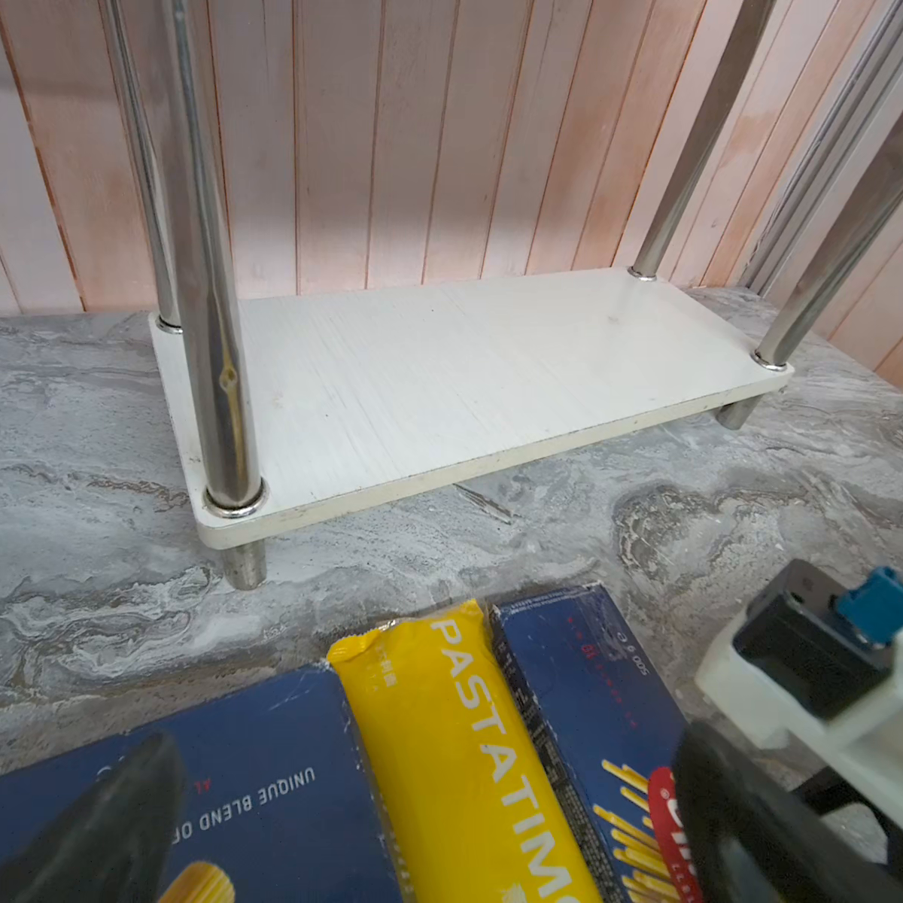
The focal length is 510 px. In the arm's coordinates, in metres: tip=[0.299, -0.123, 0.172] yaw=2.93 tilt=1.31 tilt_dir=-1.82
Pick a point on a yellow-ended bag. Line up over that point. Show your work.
Yellow-ended bag: pixel (478, 822)
Going straight down, the gripper lands at: (384, 877)
Gap right in the picture ≈ 0.040 m
Gap up in the picture ≈ 0.026 m
Picture right, in the arm's axes = (cos(yaw), sin(yaw)) = (cos(2.93), sin(2.93)) = (-0.978, 0.210)
Picture up, in the arm's axes = (-sin(yaw), cos(yaw)) = (-0.210, -0.978)
Move = gap right × picture right + gap up × picture up = 0.040 × (-0.978, 0.210) + 0.026 × (-0.210, -0.978) = (-0.045, -0.017) m
Goal = tip + move = (0.299, -0.123) + (-0.045, -0.017) = (0.254, -0.140) m
Length of the move = √((-0.045)² + (-0.017)²) = 0.048 m
Already lined up (within 0.02 m)? 0.048 ≥ 0.02, so no
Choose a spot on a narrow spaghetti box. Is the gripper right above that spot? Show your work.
Narrow spaghetti box: pixel (594, 700)
Going straight down, the gripper lands at: (384, 877)
Gap right in the picture ≈ 0.098 m
Gap up in the picture ≈ 0.070 m
Picture right, in the arm's axes = (cos(yaw), sin(yaw)) = (cos(2.93), sin(2.93)) = (-0.978, 0.210)
Picture up, in the arm's axes = (-sin(yaw), cos(yaw)) = (-0.210, -0.978)
Move = gap right × picture right + gap up × picture up = 0.098 × (-0.978, 0.210) + 0.070 × (-0.210, -0.978) = (-0.111, -0.048) m
Goal = tip + move = (0.299, -0.123) + (-0.111, -0.048) = (0.188, -0.171) m
Length of the move = √((-0.111)² + (-0.048)²) = 0.121 m
Lined up (within 0.02 m)? 0.121 ≥ 0.02, so no
